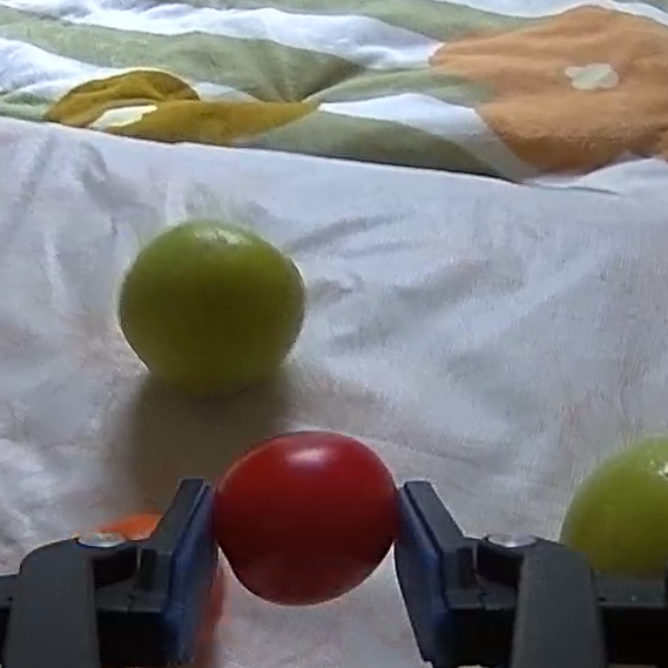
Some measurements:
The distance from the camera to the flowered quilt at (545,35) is 31 inches.
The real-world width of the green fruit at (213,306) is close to 2 inches.
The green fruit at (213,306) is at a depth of 9 inches.
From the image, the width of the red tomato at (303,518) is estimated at 1 inch.
